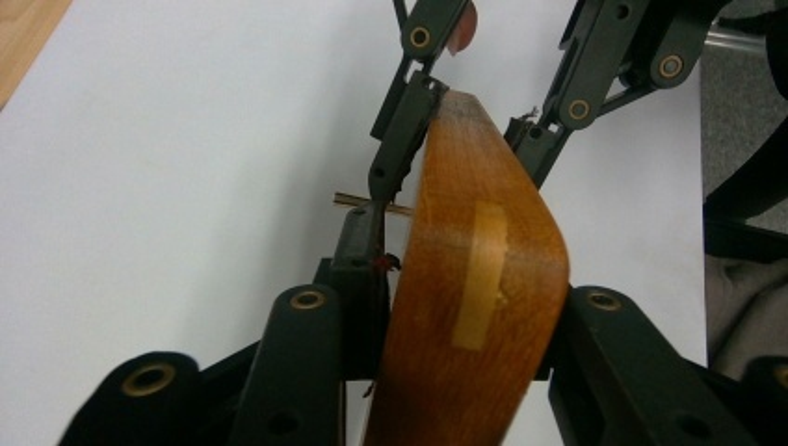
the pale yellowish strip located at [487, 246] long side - 2.3 cm.
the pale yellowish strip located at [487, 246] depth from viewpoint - 6.0 cm.
